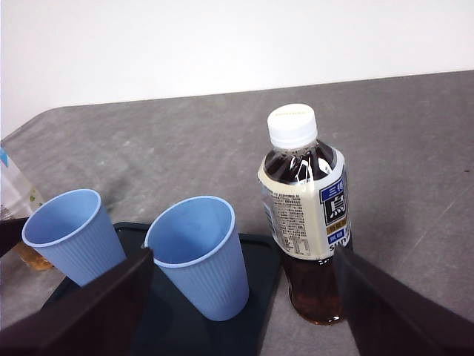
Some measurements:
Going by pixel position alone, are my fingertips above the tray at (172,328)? Yes.
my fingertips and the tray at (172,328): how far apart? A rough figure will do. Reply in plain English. Something like 258 mm.
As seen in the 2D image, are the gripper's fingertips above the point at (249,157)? No.
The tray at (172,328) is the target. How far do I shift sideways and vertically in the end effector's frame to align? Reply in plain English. You'd move 72 mm to the left and 192 mm down.
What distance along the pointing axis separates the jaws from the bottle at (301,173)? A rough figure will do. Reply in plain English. Approximately 94 mm.
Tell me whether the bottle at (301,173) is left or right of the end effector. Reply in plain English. Right for the bottle at (301,173).
